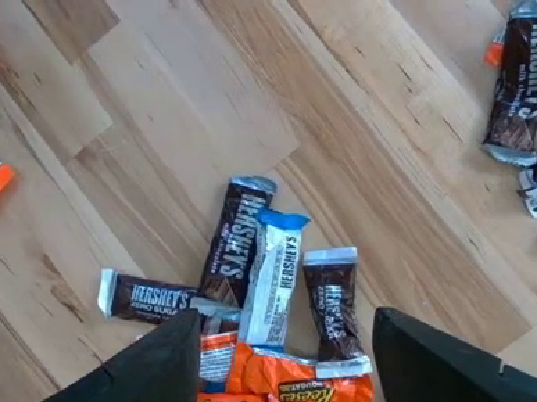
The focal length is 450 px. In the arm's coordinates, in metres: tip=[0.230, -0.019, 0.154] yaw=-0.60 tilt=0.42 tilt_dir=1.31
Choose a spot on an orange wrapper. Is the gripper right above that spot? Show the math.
Orange wrapper: pixel (333, 401)
Spot straight below the gripper: (309, 292)
Error right in the image ~ 0.014 m
Error up in the image ~ -0.063 m
Image right, in the arm's axes = (cos(yaw), sin(yaw)) = (cos(-0.60), sin(-0.60)) = (0.825, -0.565)
Image up, in the arm's axes = (-sin(yaw), cos(yaw)) = (0.565, 0.825)
Move = error right * image right + error up * image up = 0.014 * (0.825, -0.565) + (-0.063) * (0.565, 0.825) = (-0.024, -0.060) m
New position = tip + move = (0.230, -0.019) + (-0.024, -0.060) = (0.206, -0.079) m
Distance to move = sqrt((-0.024)**2 + (-0.060)**2) = 0.065 m
Lined up (within 0.02 m)? 0.065 >= 0.02, so no
